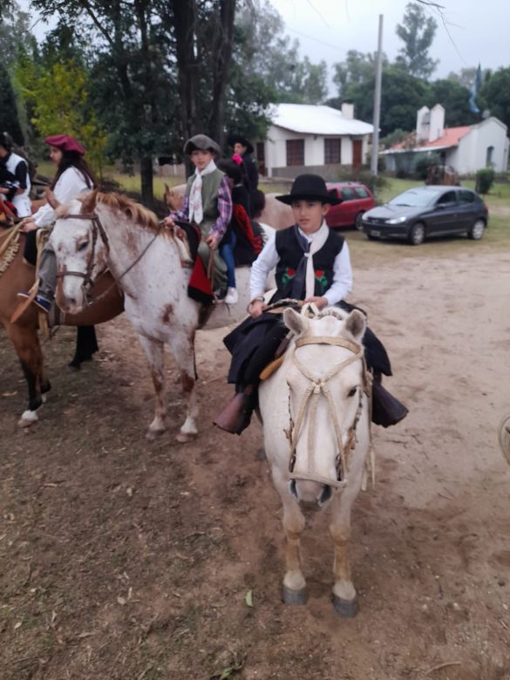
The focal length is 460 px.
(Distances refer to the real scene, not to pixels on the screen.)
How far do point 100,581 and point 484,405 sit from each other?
4242 mm

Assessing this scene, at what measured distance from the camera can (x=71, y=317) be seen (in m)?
4.86

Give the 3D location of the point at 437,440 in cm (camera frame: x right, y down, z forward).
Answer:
(179, 99, 455)

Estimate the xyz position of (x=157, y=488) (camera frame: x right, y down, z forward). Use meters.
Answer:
(-0.82, 1.25, 3.90)

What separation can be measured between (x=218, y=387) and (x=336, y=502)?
3080mm

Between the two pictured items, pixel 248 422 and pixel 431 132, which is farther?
pixel 431 132

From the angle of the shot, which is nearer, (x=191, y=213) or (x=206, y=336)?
(x=191, y=213)

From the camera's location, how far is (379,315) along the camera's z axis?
822 cm

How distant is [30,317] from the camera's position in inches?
185

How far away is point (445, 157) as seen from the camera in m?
42.8

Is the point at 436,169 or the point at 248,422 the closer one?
the point at 248,422

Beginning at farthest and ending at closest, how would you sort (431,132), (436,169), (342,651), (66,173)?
(431,132)
(436,169)
(66,173)
(342,651)

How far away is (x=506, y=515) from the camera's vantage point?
11.6 ft

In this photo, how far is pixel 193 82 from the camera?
11.6 meters

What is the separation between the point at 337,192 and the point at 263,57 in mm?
49827

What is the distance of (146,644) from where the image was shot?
2604 millimetres

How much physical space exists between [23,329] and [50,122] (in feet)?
43.8

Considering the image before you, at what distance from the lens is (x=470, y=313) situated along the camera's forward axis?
822cm

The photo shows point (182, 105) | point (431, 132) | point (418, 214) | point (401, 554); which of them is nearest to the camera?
point (401, 554)

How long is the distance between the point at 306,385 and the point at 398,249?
13.1 metres

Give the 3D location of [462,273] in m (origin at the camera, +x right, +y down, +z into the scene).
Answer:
(4.96, -1.59, 11.09)

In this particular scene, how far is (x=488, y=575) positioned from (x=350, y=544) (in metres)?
0.89

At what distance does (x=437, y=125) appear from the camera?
141 ft
